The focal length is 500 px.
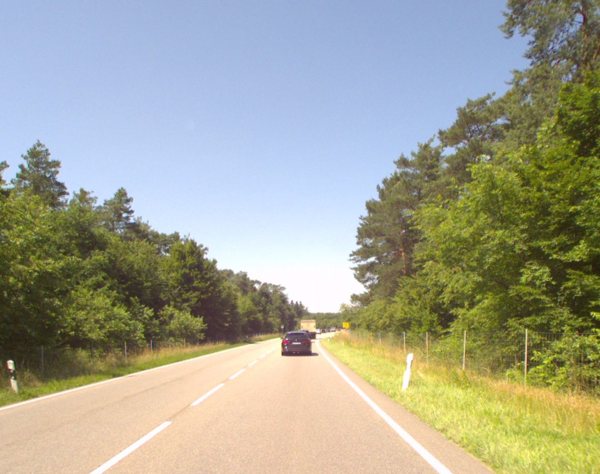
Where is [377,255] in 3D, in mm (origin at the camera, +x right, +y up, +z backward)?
(8742, -2342, -57699)

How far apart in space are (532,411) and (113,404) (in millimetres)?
8233

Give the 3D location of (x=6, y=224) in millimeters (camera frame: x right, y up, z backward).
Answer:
(-11179, 421, -19029)

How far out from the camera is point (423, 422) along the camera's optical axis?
772 cm

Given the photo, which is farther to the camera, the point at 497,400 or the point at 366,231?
the point at 366,231

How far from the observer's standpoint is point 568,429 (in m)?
7.00

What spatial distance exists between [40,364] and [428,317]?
24.8 metres

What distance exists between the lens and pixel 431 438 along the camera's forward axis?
21.2 feet

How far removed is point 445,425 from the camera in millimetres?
7163

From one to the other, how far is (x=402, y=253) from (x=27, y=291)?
148 feet

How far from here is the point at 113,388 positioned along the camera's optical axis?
13.1m

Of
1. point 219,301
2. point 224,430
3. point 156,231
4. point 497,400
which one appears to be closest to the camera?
point 224,430

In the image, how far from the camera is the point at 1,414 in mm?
9023

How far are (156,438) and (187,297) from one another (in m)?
49.6

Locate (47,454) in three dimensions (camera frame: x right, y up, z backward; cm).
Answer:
(-322, -270, -586)

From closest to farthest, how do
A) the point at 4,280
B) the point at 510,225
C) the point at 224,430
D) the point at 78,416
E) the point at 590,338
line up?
1. the point at 224,430
2. the point at 78,416
3. the point at 590,338
4. the point at 510,225
5. the point at 4,280

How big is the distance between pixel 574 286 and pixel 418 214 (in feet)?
19.6

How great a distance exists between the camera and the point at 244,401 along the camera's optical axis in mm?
10360

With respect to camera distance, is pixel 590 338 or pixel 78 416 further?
pixel 590 338

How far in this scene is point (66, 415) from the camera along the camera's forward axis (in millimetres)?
8628

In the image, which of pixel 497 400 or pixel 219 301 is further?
pixel 219 301

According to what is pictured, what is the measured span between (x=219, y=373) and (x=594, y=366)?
11.7 meters

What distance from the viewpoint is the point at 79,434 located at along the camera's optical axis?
700 cm
